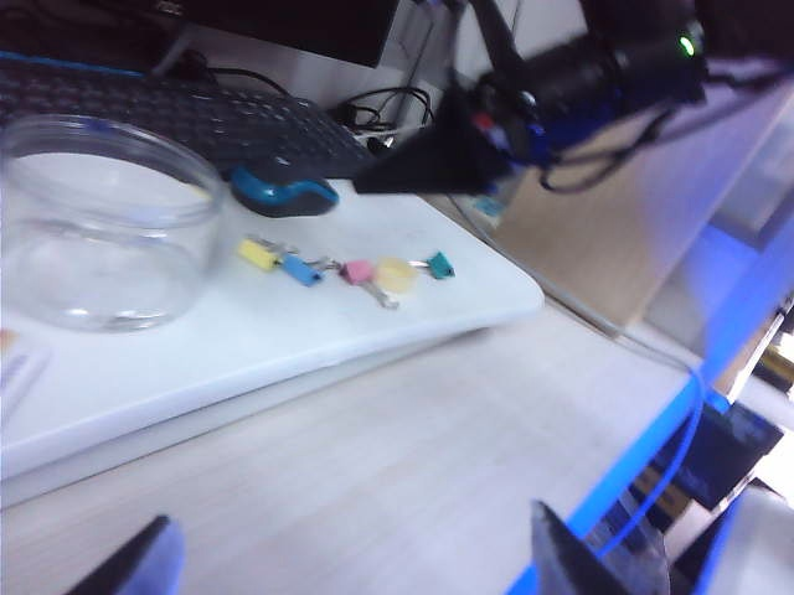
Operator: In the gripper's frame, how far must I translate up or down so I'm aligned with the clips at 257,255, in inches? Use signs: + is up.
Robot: -3.0
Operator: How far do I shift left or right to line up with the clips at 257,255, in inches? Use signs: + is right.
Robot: -3.7
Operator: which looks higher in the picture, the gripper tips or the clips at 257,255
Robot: The clips at 257,255.
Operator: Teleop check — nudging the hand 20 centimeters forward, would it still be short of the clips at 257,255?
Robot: Yes.
